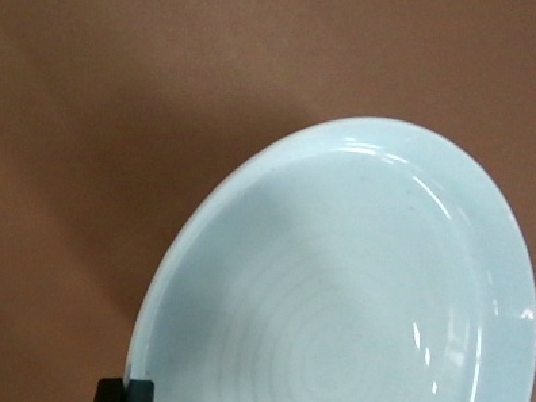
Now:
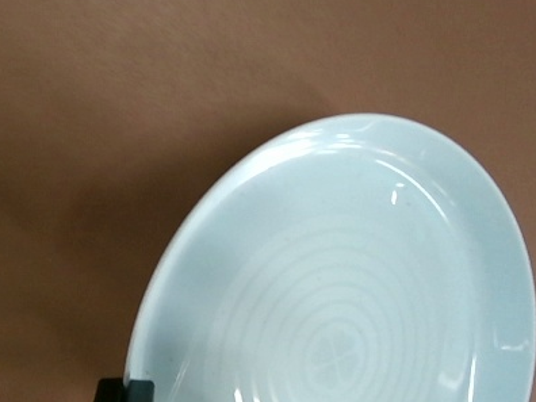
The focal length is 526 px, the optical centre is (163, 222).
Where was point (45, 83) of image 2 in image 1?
[72, 97]
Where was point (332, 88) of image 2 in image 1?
[251, 149]
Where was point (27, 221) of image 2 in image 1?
[38, 177]
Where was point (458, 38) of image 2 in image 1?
hidden
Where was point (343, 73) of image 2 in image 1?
[260, 142]
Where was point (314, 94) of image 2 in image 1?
[238, 150]
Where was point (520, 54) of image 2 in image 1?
hidden
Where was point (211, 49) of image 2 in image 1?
[179, 104]
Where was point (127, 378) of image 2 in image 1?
on the gripper
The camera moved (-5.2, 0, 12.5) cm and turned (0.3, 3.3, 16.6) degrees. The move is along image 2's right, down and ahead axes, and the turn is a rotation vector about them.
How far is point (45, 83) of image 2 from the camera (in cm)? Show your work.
Match in image 1: (72, 97)
Lens distortion: small
Corrected for the turn = (72, 97) rotated by (-0.3, -3.3, -16.6) degrees = (9, 134)
Parallax in y = 134 - 83 = 51 px
Pixels from centre = 134 - 222 = -88 px
Depth = (focal length * move down - pixels from centre * move ahead) / parallax = (526 * 0 - (-88) * 12.5) / 51 = (0 - (-1100)) / 51 = 1100 / 51 = 21.6 cm
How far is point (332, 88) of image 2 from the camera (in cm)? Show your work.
Match in image 1: (251, 149)
Lens distortion: small
Corrected for the turn = (251, 149) rotated by (-0.3, -3.3, -16.6) degrees = (197, 135)
Parallax in x = 197 - 332 = -135 px
Pixels from centre = 197 - 163 = 34 px
Depth = (focal length * move right - pixels from centre * move ahead) / parallax = (526 * (-5.2) - 34 * 12.5) / (-135) = (-2735.2 - 425) / (-135) = -3160.2 / (-135) = 23.4 cm
